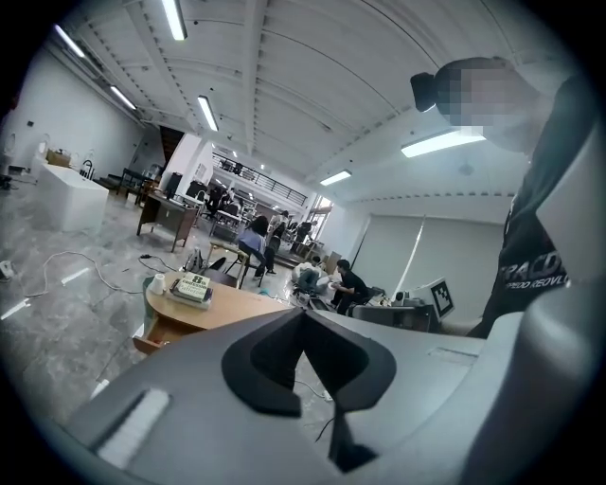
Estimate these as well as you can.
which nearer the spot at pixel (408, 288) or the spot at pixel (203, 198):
The spot at pixel (408, 288).
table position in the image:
(222, 306)
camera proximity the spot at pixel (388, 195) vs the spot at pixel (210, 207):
The spot at pixel (388, 195).
